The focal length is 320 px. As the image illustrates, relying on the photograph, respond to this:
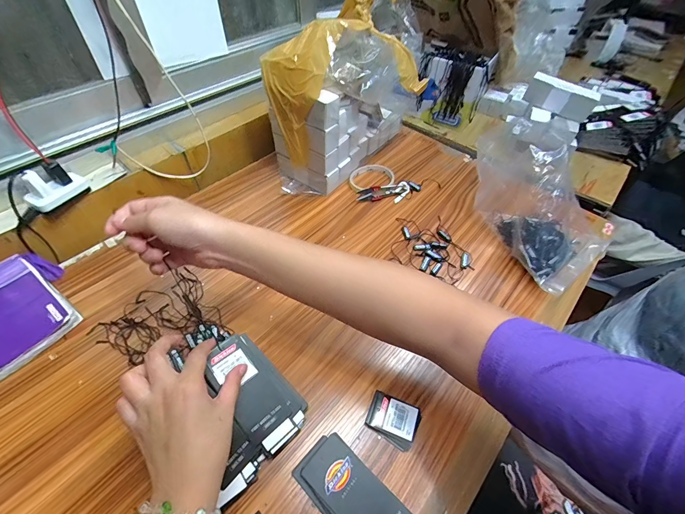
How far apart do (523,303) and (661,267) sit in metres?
0.807

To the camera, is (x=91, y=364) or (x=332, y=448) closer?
(x=332, y=448)

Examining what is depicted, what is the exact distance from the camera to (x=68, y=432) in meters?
0.354

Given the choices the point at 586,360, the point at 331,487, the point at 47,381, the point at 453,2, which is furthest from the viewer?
the point at 453,2

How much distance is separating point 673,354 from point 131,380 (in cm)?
84.0

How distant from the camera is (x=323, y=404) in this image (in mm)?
374

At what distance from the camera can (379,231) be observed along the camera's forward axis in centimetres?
54.3

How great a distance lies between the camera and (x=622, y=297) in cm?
105.3

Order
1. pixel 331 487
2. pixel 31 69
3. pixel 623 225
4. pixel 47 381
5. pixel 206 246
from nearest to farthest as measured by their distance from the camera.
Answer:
1. pixel 206 246
2. pixel 331 487
3. pixel 47 381
4. pixel 31 69
5. pixel 623 225

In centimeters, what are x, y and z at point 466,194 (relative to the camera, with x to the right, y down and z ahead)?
(24.2, -12.2, 61.7)

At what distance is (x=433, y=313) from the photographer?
27.1 cm

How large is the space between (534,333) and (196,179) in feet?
1.967

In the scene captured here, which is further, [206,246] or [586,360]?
[206,246]

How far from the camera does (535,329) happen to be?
247 mm

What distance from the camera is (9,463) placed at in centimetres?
33.1

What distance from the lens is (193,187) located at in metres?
0.609

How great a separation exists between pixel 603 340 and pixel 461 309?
69.7cm

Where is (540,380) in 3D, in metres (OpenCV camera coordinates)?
(0.136, 0.085, 0.218)

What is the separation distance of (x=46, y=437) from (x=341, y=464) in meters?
0.327

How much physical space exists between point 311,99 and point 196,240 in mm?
310

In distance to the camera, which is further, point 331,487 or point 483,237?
point 483,237

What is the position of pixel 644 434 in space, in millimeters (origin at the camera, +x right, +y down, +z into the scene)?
(169, 99, 177)

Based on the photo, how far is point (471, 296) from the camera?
0.287 meters
